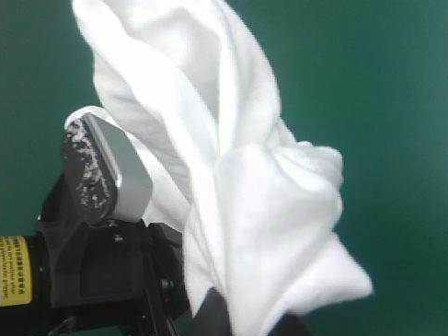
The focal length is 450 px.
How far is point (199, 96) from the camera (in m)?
0.116
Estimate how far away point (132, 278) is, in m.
0.254
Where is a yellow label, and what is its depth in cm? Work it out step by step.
Pixel: (10, 269)
Edges: (10, 236), (16, 305)
Size in the image = √((16 - 10)² + (305 - 236)²) = 69 px
True size ≈ 3.9 cm
Depth = focal length × true size / size in the image = 450 × 3.9 / 69 = 25.4 cm
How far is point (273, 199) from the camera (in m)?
0.088
